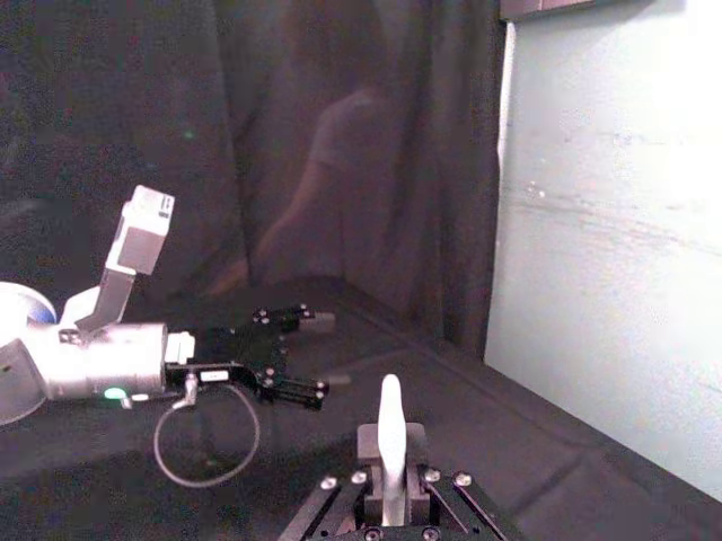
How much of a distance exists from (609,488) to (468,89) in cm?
68.6

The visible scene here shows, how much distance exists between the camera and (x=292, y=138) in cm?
81.2

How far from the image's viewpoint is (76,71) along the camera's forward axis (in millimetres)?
637

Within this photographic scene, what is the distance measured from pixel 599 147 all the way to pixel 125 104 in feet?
2.461

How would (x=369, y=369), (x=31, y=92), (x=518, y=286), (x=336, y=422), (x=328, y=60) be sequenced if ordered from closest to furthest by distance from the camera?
(x=336, y=422)
(x=369, y=369)
(x=31, y=92)
(x=328, y=60)
(x=518, y=286)

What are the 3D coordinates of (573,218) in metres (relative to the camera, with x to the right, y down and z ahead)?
(0.374, -0.094, 0.775)

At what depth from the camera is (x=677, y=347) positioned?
670mm

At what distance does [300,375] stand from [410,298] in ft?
1.457

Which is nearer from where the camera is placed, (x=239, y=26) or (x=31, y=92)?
(x=31, y=92)

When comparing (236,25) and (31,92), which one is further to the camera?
(236,25)

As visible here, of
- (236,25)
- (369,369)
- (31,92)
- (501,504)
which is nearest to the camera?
(501,504)

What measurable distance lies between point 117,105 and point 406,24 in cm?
50.3

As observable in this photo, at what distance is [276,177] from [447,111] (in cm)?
34.6

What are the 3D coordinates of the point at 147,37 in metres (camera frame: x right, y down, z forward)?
(-0.318, -0.349, 0.656)

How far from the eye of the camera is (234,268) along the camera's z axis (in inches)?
33.39

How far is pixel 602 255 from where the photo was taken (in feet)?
2.435

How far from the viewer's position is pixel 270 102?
77.1 cm

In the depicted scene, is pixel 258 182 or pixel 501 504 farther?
pixel 258 182

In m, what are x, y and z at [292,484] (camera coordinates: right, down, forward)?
(-0.061, 0.194, 0.402)

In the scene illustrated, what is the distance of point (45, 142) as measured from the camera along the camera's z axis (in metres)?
0.653

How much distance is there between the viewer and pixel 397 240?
923 mm

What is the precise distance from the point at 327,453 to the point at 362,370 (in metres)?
0.155

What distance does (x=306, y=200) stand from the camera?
0.866 m
